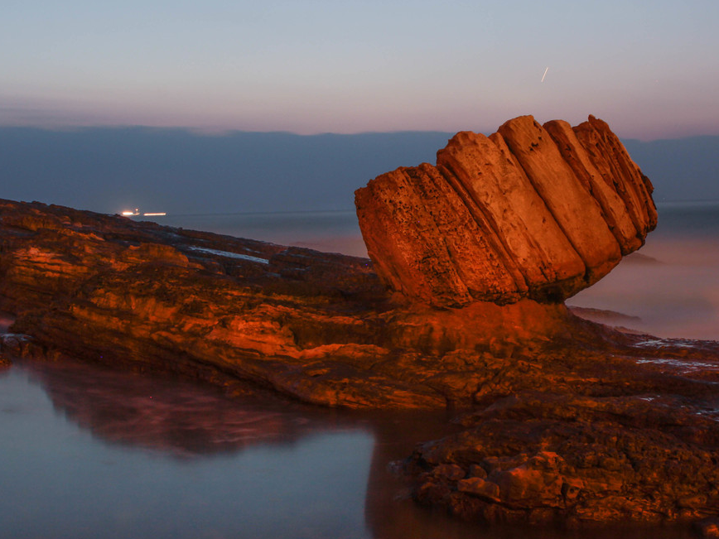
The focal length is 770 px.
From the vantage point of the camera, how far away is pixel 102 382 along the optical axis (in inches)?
440

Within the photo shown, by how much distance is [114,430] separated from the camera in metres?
9.11

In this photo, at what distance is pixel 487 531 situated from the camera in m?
5.95

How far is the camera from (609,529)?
593cm

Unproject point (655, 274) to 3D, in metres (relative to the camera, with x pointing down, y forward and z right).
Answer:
(0.23, 36.94, 14.19)

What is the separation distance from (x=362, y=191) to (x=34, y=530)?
573 cm

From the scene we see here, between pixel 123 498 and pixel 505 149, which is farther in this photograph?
pixel 505 149

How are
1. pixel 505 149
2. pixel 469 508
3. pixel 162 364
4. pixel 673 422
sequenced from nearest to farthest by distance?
pixel 469 508
pixel 673 422
pixel 505 149
pixel 162 364

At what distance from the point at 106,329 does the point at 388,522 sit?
7.04 metres

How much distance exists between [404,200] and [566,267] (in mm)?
2219

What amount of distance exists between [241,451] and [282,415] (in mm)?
1220

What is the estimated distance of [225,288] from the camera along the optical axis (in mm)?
11629

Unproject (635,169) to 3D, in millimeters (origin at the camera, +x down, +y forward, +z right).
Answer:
(-1352, 10364, 3724)

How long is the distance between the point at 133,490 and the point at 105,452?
50.3 inches

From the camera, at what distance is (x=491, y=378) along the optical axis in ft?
31.6

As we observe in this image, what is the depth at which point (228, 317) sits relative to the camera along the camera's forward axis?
10.9 meters

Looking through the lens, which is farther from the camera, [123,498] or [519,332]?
[519,332]

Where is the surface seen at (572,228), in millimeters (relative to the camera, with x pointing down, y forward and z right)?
(-514, 9748, 2697)

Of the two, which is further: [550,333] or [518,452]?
[550,333]

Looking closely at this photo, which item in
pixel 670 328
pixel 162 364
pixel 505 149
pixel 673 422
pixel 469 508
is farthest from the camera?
pixel 670 328

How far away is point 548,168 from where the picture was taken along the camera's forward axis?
969cm

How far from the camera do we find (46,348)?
1286cm

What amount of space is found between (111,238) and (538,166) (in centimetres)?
1037
